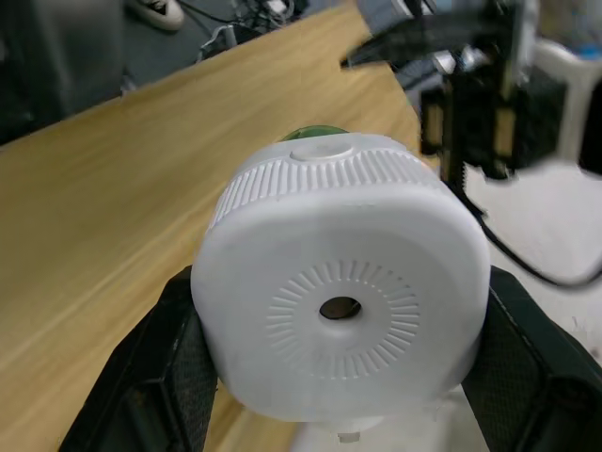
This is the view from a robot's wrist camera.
1. How far away does the white mosquito repellent heater seen at [341, 267] sit from the point where this was shot? Give it in mm.
69 millimeters
2. the white mosquito repellent heater seen at [341, 267] how wide
Give it in mm.
55 millimeters
